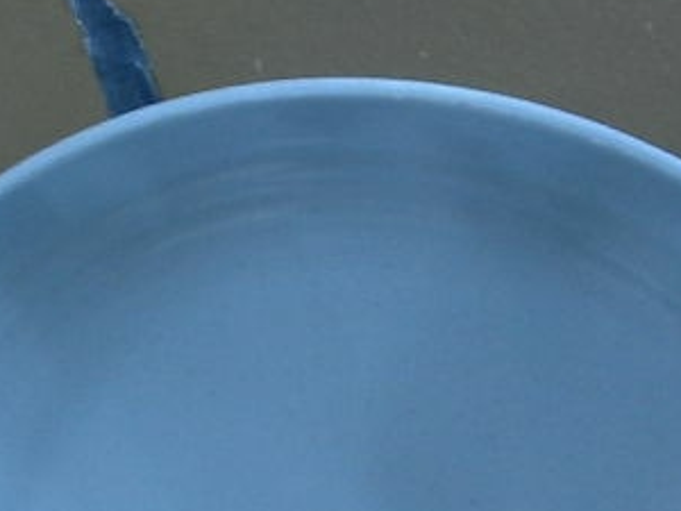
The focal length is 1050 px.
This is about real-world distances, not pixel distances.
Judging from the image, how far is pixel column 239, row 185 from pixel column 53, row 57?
Roughly 4.6 cm

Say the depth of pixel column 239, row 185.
Roughly 16.4 cm

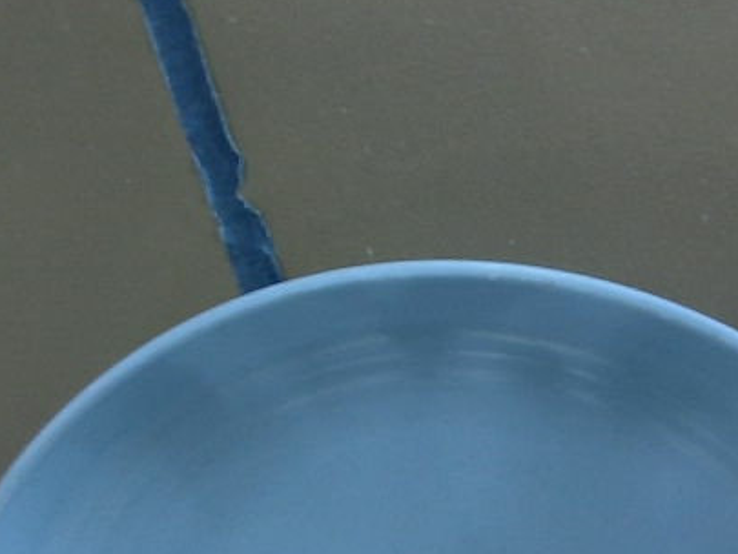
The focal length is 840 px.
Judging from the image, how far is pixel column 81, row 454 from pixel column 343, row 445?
Roughly 4.8 cm

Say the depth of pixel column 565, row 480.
Roughly 15.4 cm

